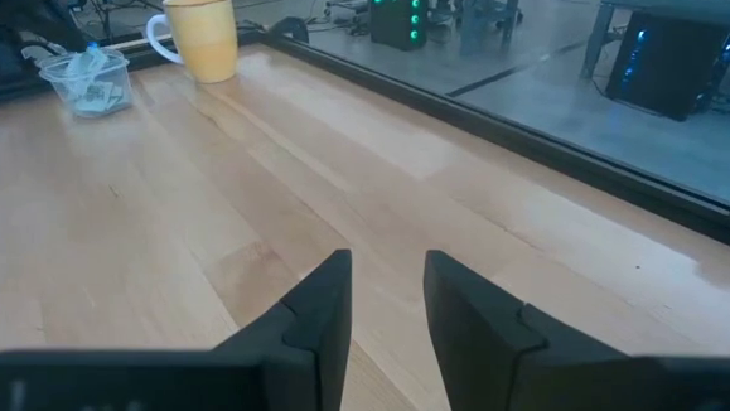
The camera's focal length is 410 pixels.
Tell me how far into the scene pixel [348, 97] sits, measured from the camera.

About 51.0 centimetres.

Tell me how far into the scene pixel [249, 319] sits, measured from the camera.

About 24.4 centimetres.

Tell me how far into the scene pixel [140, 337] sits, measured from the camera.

About 23.4 centimetres.

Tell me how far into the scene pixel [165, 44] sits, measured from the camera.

About 64.7 centimetres.

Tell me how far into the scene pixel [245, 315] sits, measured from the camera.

About 24.6 centimetres.

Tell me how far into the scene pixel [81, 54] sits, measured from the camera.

About 46.4 centimetres.

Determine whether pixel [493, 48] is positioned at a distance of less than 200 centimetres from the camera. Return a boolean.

False

